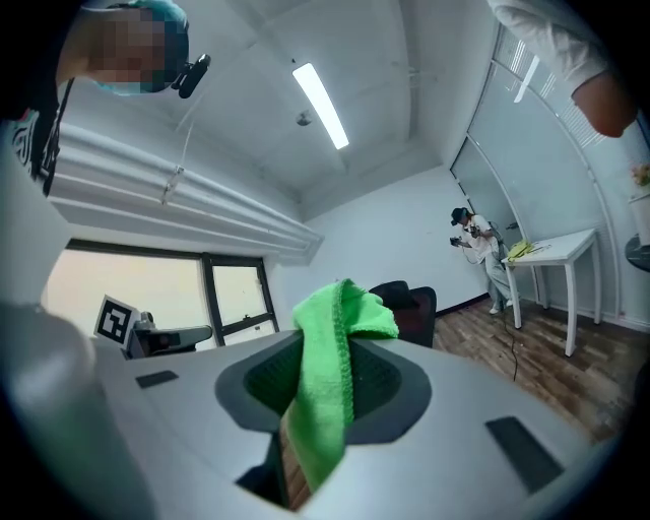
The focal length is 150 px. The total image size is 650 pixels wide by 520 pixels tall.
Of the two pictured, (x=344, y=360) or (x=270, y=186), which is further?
(x=270, y=186)

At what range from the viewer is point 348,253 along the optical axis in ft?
9.279

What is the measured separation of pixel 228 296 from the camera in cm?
165.3

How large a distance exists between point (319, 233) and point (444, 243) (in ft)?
7.311

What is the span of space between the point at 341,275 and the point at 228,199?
2213mm

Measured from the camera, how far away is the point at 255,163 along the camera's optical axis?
7.368 ft

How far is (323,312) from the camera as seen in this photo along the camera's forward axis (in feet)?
0.317

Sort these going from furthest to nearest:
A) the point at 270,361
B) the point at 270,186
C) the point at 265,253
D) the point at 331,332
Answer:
the point at 270,186
the point at 265,253
the point at 331,332
the point at 270,361

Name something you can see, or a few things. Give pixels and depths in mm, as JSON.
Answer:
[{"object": "green cloth", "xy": [326, 376], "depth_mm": 74}, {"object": "chair", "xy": [406, 304], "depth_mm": 803}]

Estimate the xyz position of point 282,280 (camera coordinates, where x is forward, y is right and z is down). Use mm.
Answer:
(2219, -625, 369)

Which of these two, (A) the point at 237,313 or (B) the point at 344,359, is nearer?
(B) the point at 344,359

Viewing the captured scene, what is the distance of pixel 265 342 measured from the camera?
7.8 centimetres

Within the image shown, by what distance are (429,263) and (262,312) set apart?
2.741 metres

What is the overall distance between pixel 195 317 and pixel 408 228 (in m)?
3.244

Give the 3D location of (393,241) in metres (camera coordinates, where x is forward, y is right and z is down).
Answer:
(2.526, 1.200, -0.261)

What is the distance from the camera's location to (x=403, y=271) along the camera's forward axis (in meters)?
2.415

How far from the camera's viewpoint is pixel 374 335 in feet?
0.296

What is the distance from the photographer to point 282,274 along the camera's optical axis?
229.0 centimetres
